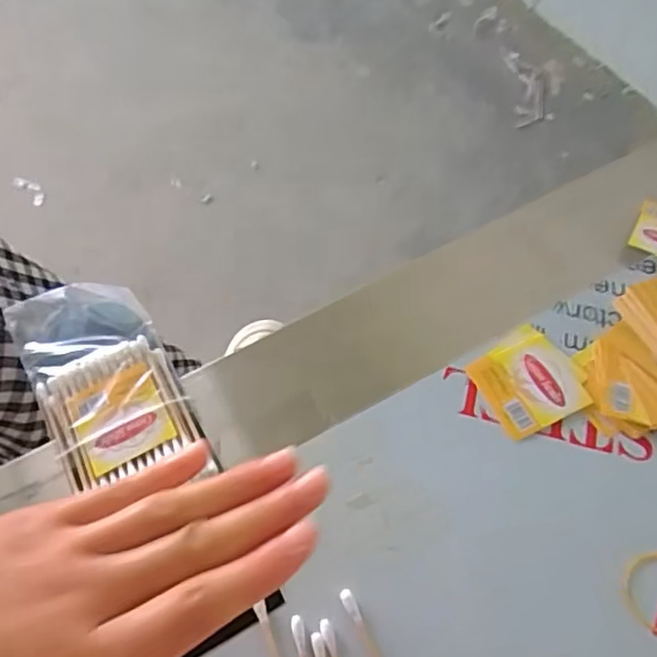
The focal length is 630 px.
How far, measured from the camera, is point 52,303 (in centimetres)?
32.8

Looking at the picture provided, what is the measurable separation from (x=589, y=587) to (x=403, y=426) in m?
0.100

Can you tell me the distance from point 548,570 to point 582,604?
1.7 centimetres

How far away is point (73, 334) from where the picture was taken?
1.042ft

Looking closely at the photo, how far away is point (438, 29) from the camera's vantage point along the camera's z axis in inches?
44.95

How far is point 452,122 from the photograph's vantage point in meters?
1.013

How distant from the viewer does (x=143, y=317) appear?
0.325m

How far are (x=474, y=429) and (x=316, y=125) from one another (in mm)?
793

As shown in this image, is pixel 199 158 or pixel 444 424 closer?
pixel 444 424

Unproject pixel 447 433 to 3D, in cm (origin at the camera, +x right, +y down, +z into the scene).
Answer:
(5.5, 4.8, 29.1)

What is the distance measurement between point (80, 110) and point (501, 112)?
702 millimetres

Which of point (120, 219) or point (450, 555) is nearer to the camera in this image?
point (450, 555)

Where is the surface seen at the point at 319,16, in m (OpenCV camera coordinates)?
(-0.016, -0.559, 1.131)

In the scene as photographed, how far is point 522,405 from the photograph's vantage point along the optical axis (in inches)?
11.49

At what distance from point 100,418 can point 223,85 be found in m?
0.832

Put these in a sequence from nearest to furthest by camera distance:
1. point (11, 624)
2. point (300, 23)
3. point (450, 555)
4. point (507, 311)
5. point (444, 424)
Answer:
point (11, 624) → point (450, 555) → point (444, 424) → point (507, 311) → point (300, 23)

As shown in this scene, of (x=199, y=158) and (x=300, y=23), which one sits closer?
(x=199, y=158)

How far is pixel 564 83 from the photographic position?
41.87 inches

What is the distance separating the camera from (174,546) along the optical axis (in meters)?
0.214

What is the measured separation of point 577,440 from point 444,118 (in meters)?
0.828

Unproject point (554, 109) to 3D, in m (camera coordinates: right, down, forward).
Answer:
(0.376, -0.365, 1.051)

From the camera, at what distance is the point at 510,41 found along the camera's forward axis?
107.7 cm

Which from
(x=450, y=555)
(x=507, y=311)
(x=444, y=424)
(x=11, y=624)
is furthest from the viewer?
(x=507, y=311)
